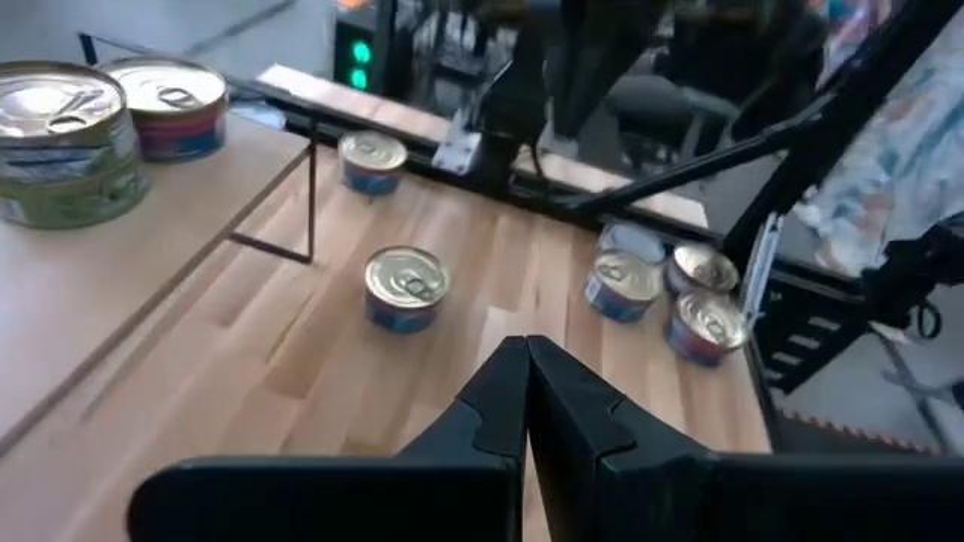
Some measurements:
Relative to the gripper's fingertips, the green albacore tuna can at pixel 71,181 is positioned 24.8 cm left, 1.2 cm up and 18.1 cm forward.
The lateral move that lines the hand up with the blue-labelled can at pixel 407,276 is 8.9 cm left.
The axial distance from the jaws to the blue-labelled can at pixel 407,276 is 36.1 cm.
